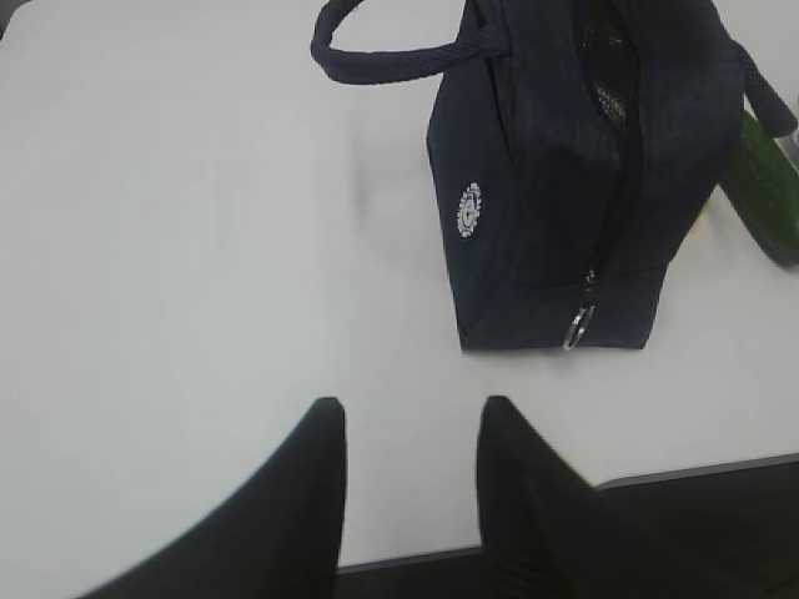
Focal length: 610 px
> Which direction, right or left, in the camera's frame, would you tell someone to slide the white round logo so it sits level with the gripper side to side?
left
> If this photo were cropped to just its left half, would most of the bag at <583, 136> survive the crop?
no
